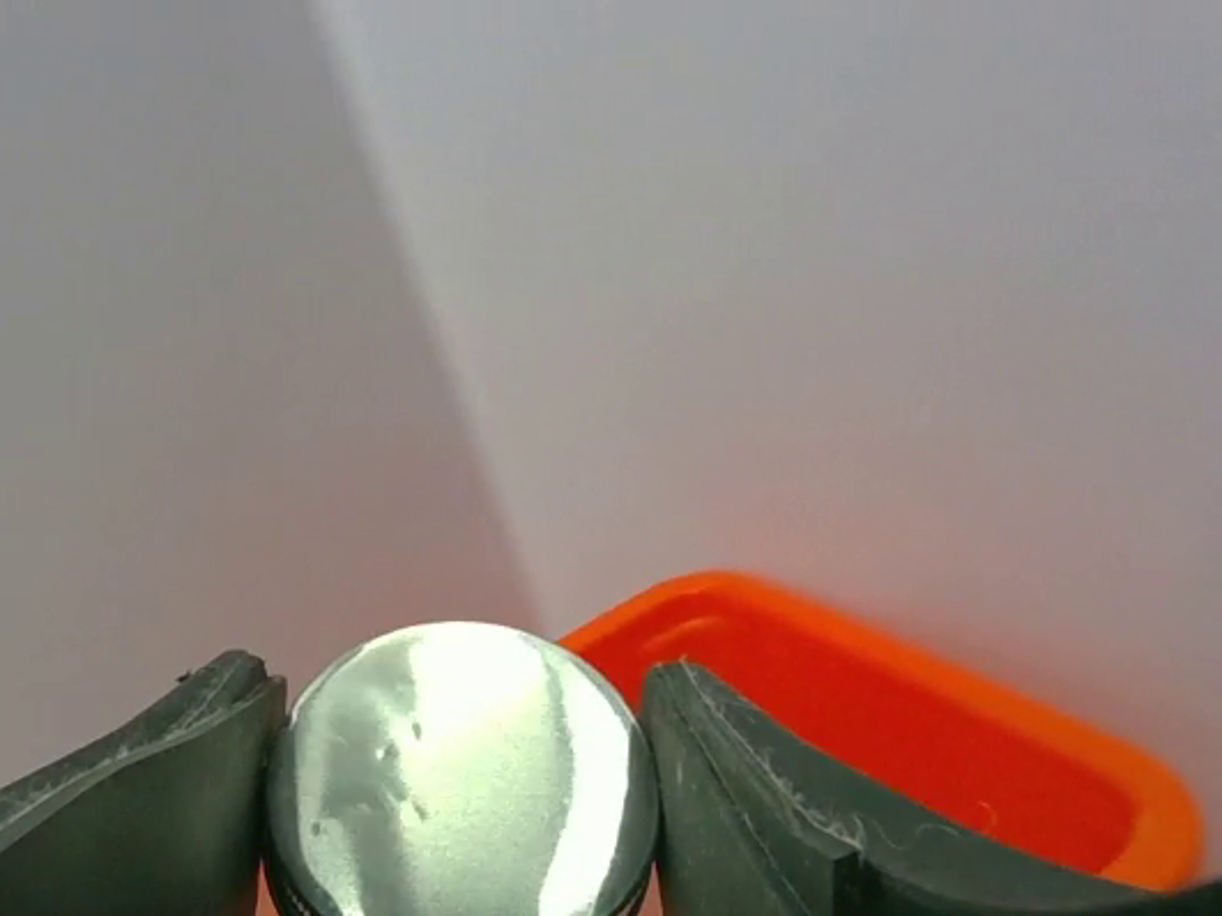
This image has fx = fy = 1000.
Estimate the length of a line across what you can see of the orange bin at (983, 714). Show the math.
Actual span ≈ 28.8 cm
Edge pixels: (615, 610), (1199, 830)
Span in pixels = √((1199 - 615)² + (830 - 610)²) = 624 px
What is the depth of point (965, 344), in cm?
37.0
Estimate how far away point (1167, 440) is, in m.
0.330
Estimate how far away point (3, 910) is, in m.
0.061
